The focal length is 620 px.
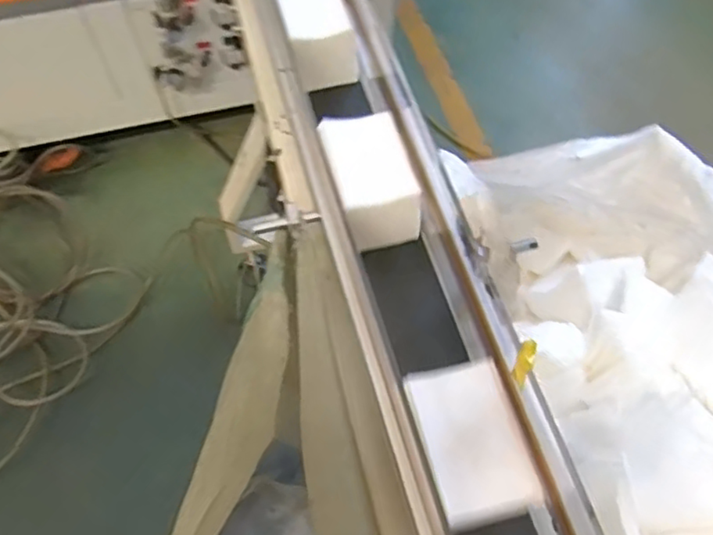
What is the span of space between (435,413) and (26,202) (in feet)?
5.344

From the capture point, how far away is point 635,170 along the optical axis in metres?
1.107

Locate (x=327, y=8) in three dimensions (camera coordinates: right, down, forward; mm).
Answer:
(-39, -341, 820)

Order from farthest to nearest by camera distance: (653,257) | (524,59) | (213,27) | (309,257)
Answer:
(524,59) → (213,27) → (653,257) → (309,257)

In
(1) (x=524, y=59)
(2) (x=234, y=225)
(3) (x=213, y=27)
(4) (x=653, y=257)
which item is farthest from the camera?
(1) (x=524, y=59)

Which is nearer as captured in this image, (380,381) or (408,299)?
(380,381)

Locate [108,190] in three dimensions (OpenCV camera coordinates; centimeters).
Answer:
(-76.0, -23.6, 190.9)

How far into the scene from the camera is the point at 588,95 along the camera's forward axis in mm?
1999

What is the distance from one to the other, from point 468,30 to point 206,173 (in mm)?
1134

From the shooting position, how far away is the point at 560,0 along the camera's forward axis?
2207 millimetres

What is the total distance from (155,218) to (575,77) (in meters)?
1.427

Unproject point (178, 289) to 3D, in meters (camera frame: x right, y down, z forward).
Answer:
(-0.462, 0.058, 1.621)

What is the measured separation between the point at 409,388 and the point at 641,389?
19.75 inches

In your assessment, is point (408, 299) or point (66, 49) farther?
point (66, 49)

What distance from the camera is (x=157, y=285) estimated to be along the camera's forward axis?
161.3 cm

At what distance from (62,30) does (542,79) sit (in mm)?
1473

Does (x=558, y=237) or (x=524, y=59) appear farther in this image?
(x=524, y=59)

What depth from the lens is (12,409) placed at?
57.33 inches

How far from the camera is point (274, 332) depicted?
0.653m

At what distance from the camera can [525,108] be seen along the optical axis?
206.5 cm

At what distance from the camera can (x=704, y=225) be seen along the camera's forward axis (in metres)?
1.086

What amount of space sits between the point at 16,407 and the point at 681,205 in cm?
147.2

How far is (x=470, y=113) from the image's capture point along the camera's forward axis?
202.1 cm
